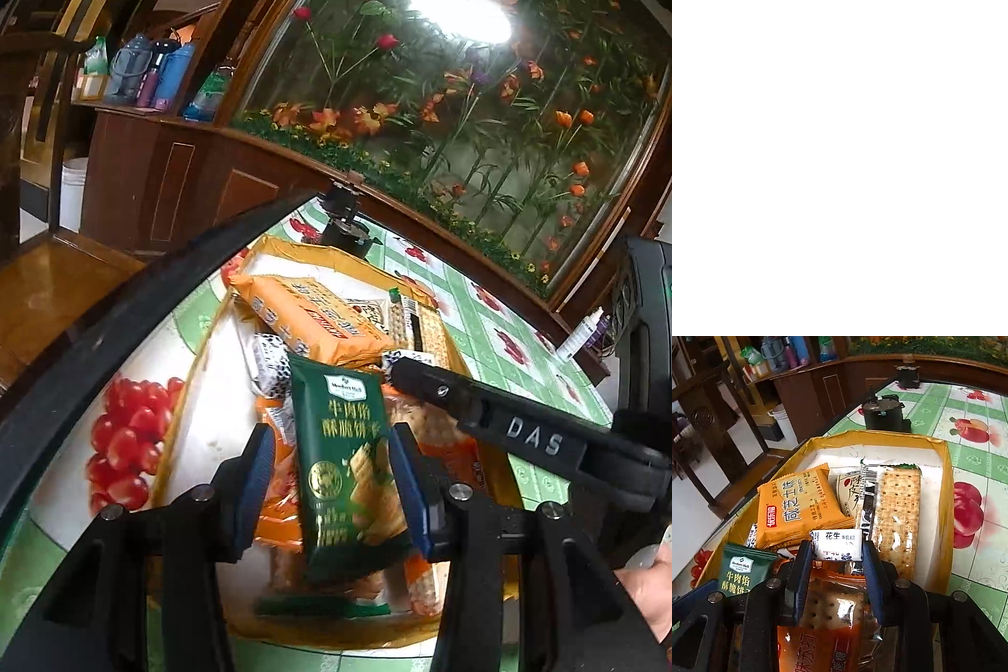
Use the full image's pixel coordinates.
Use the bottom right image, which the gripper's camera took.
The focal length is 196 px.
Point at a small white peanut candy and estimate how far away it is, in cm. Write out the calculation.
Location: (836, 546)
Edge pixels: (836, 529), (836, 561)
Size in pixels = 561 - 529 = 32 px
Actual size: about 2.0 cm
Depth = focal length * actual size / size in pixels = 196 * 2.0 / 32 = 12.2 cm
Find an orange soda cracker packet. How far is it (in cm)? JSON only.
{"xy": [825, 631], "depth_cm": 8.8}
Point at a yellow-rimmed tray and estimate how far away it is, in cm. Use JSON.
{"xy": [949, 478], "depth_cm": 15.4}
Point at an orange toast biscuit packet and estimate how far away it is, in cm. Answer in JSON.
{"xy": [799, 504], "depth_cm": 16.0}
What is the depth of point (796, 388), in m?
1.303
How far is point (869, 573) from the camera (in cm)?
9.2
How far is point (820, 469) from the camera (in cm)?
20.5
